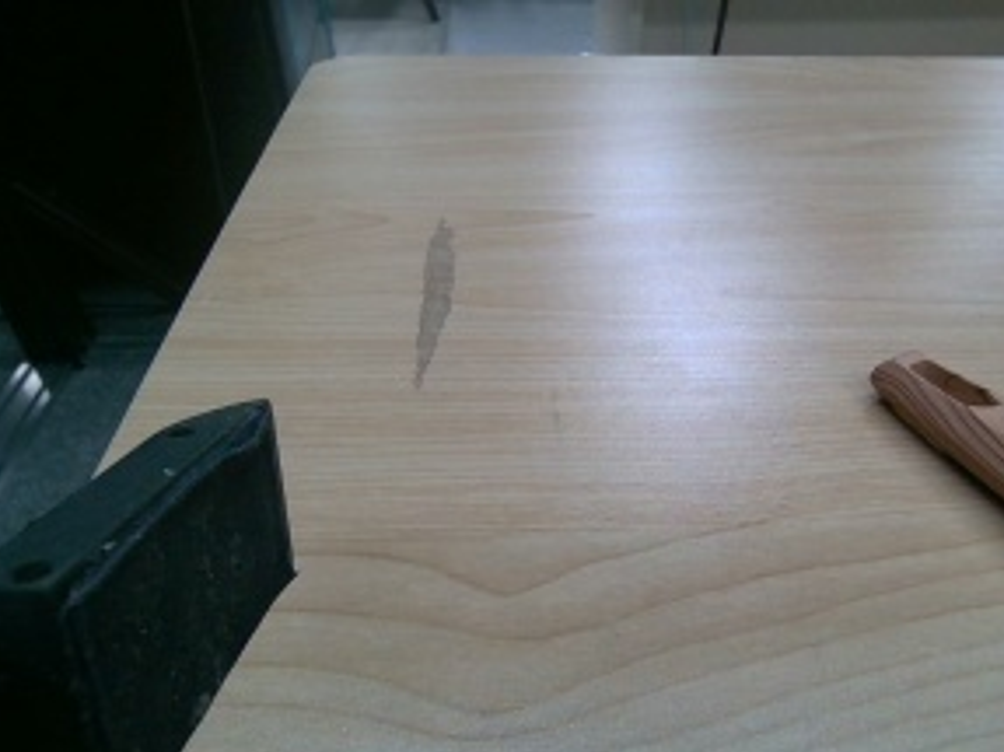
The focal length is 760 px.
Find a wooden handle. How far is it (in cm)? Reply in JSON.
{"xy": [974, 428], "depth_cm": 17.3}
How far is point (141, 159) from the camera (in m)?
1.158
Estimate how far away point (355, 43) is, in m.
2.689
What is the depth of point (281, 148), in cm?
31.1
